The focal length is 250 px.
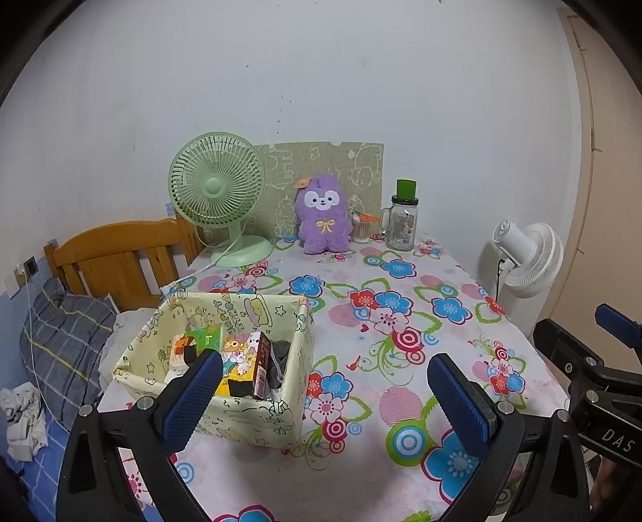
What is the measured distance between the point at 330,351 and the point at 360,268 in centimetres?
26.1

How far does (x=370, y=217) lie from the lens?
64.0cm

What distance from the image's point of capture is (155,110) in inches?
19.29

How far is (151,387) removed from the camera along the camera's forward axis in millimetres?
171

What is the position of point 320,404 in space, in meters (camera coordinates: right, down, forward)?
(-0.004, 0.149, 0.272)

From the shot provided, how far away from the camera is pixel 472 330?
36.4 centimetres

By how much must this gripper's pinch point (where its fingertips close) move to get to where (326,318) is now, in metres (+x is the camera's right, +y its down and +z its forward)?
(0.005, 0.028, 0.282)

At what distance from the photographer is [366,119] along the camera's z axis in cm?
59.2

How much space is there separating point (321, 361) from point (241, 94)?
27.59 inches

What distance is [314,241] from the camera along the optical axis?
2.023 feet

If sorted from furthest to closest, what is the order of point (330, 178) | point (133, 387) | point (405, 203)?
point (330, 178), point (405, 203), point (133, 387)

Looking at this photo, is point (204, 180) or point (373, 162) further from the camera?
point (373, 162)

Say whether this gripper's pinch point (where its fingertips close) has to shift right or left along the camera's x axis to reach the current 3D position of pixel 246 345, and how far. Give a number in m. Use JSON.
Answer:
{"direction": "left", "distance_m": 0.080}

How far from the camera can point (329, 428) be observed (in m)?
0.24

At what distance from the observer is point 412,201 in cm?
58.0

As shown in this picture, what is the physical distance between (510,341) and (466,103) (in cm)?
73.2

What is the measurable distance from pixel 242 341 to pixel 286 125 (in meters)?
0.60

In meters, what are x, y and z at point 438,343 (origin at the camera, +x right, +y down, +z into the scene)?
(0.179, 0.097, 0.347)

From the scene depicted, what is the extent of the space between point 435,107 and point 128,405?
1003 mm

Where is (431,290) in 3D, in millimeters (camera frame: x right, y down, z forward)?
(223, 21, 474)

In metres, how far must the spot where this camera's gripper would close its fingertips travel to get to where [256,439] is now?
0.16

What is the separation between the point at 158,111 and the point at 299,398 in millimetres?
843

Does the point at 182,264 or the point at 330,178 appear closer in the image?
the point at 330,178

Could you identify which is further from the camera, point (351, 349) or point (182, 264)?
point (182, 264)

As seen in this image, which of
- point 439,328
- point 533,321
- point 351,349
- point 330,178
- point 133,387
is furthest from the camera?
point 533,321

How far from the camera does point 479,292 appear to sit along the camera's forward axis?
0.46 metres

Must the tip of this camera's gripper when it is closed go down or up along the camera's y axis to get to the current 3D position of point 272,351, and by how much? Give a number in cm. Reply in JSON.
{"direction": "down", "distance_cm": 4.3}
